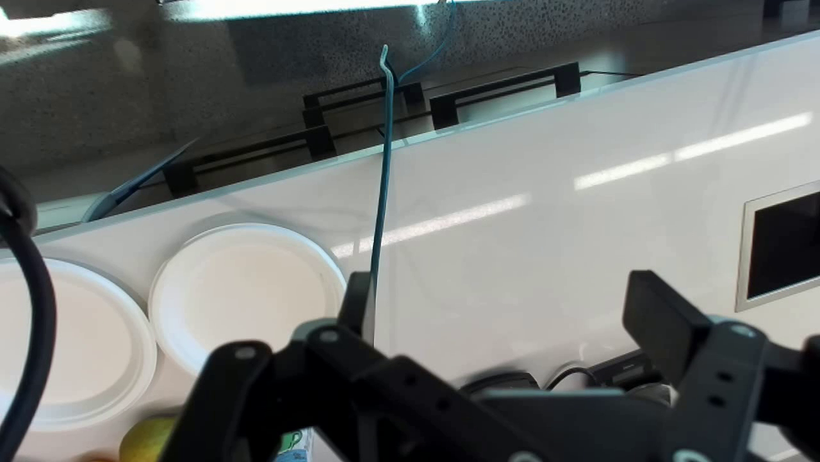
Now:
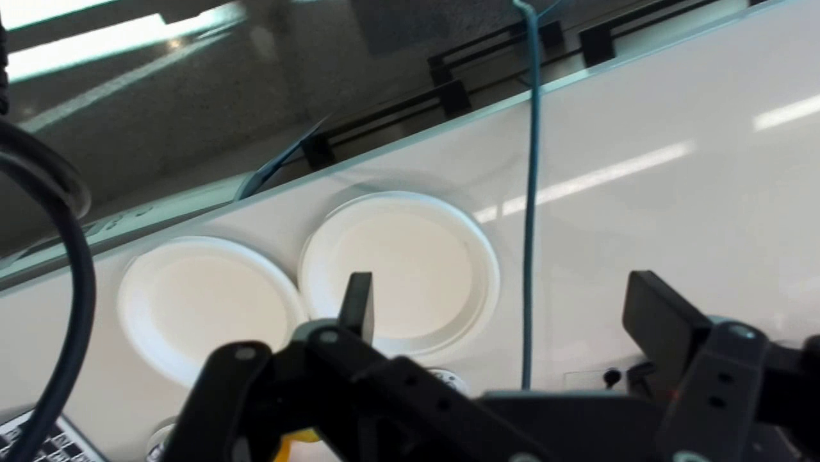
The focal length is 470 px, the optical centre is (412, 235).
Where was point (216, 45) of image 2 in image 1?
[70, 51]
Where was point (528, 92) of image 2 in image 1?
[381, 146]
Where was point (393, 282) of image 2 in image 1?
[247, 311]
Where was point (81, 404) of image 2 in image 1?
out of view
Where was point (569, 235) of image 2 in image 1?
[415, 271]
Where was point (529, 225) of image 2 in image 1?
[376, 261]
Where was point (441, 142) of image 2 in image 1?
[305, 182]
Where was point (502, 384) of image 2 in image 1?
hidden
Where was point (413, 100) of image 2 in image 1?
[283, 138]
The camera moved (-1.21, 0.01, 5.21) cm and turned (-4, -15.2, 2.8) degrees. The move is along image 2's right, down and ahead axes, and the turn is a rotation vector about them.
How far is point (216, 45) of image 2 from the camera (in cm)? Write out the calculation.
Match in image 1: (70, 51)
Lens distortion: small
Without the rotation = (70, 51) rotated by (4, 15.2, -2.8) degrees = (219, 53)
Parallax in y = 53 - 45 = 8 px, too small to triangulate
Estimated depth ≈ 146.4 cm
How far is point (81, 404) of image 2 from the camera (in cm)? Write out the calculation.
Match in image 1: out of view, so can't triangulate
Estimated depth ≈ 64.5 cm
